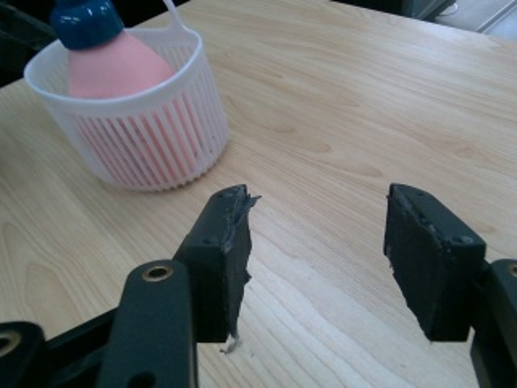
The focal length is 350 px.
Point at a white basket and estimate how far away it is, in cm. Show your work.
Pixel: (149, 136)
Endpoints: (65, 132), (212, 78)
Size in the image = √((212 - 65)² + (132 - 78)²) = 157 px
Real size ≈ 10.9 cm
Distance = focal length × real size / size in the image = 350 × 10.9 / 157 = 24.3 cm
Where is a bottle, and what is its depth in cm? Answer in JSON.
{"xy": [115, 68], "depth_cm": 21.9}
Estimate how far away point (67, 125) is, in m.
0.235
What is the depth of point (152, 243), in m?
0.247
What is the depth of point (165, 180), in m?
0.271
